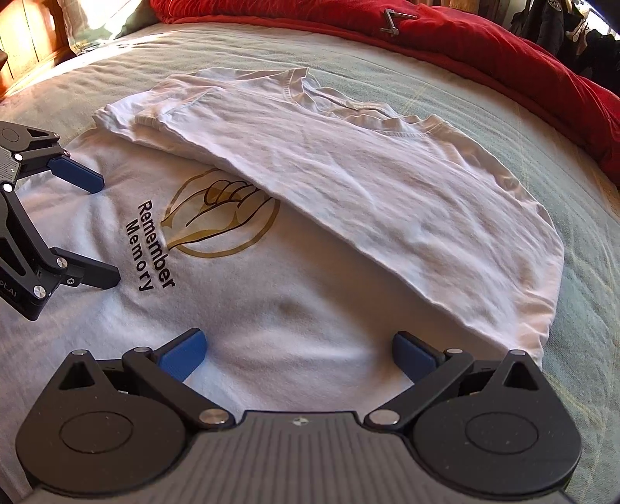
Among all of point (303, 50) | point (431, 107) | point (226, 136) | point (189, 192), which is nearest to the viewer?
point (189, 192)

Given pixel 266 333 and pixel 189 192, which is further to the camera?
pixel 189 192

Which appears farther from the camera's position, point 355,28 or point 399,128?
point 355,28

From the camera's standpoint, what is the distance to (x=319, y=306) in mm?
148

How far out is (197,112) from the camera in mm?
245

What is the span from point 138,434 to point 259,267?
4.74 inches

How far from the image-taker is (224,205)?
0.184 meters

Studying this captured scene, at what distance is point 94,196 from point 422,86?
17.22 inches

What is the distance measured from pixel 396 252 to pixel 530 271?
0.111 m

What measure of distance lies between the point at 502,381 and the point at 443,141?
255mm

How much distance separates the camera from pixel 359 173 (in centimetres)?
19.7

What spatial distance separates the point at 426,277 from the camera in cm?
15.0

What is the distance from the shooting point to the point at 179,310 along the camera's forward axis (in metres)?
0.146

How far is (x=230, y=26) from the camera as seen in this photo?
55.6 centimetres

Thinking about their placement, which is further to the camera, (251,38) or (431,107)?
(251,38)

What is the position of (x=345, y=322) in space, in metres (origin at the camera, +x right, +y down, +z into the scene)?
(0.023, 0.028, 0.144)

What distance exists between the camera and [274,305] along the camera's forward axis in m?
0.149

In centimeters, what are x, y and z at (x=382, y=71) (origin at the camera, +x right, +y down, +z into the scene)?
(13.0, -30.5, 36.3)

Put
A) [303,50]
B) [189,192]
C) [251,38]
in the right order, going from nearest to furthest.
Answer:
[189,192] → [303,50] → [251,38]

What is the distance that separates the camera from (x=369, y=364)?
132 millimetres

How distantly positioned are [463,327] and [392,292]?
45 mm

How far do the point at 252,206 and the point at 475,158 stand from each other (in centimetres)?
21.7

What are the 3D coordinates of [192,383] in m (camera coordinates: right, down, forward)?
(-0.052, 0.057, 0.125)
